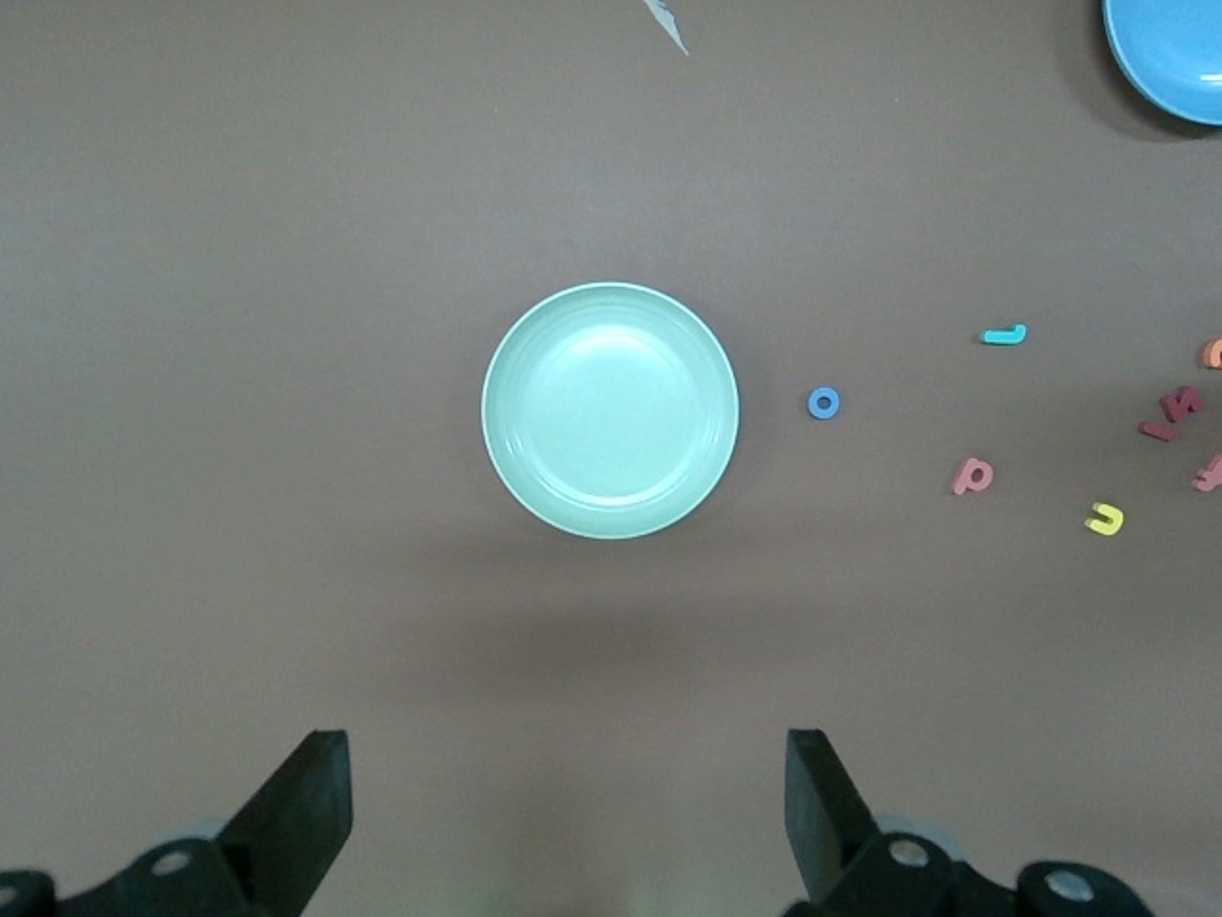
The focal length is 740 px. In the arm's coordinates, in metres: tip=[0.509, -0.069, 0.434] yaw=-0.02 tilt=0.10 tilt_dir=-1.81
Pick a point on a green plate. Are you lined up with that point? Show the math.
Green plate: pixel (608, 386)
Spot straight below the gripper: (615, 444)
Offset right in the image ≈ -0.005 m
Offset up in the image ≈ 0.046 m
Image right, in the arm's axes = (cos(yaw), sin(yaw)) = (cos(-0.02), sin(-0.02)) = (1.000, -0.020)
Image up, in the arm's axes = (-sin(yaw), cos(yaw)) = (0.020, 1.000)
Move = offset right · image right + offset up · image up = -0.005 · (1.000, -0.020) + 0.046 · (0.020, 1.000) = (-0.004, 0.046) m
New position = tip + move = (0.509, -0.069) + (-0.004, 0.046) = (0.505, -0.023) m
Distance to move = √((-0.004)² + 0.046²) = 0.046 m
Lined up (within 0.02 m)? 0.046 ≥ 0.02, so no
